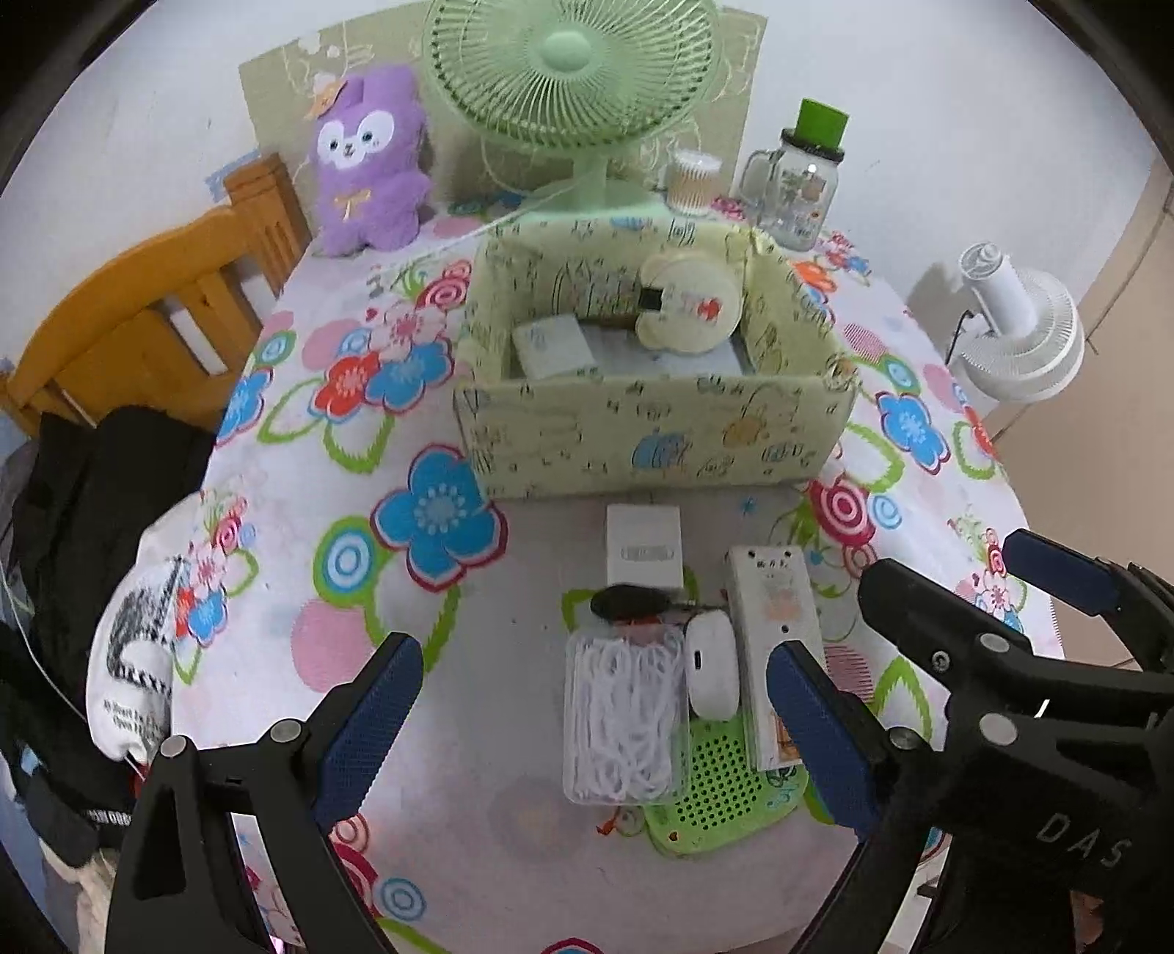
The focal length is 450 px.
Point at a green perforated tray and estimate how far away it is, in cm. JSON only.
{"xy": [723, 793], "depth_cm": 18.9}
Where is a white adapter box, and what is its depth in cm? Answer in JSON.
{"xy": [644, 547], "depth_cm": 22.9}
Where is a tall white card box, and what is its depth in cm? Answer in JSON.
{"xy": [770, 597], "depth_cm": 22.0}
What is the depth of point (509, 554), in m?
0.249
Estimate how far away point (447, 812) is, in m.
0.184
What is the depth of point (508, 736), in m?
0.205
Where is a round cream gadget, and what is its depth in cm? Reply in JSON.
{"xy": [687, 305], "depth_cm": 28.4}
